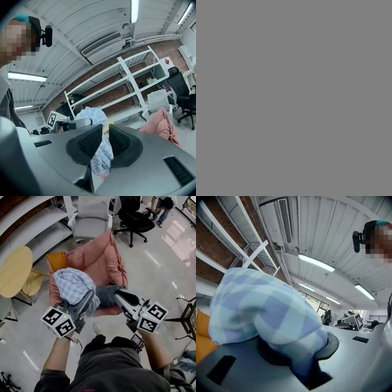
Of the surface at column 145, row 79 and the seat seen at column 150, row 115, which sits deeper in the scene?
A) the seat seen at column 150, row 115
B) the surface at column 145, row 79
B
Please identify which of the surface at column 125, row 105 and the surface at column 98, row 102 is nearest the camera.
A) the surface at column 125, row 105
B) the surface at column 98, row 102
A
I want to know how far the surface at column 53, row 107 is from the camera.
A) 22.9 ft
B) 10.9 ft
B
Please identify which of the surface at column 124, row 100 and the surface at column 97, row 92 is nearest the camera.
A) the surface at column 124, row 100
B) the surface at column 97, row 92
B
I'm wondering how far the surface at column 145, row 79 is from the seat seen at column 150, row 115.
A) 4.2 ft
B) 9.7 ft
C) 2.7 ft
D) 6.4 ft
A
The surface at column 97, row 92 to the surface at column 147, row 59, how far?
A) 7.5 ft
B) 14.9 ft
A
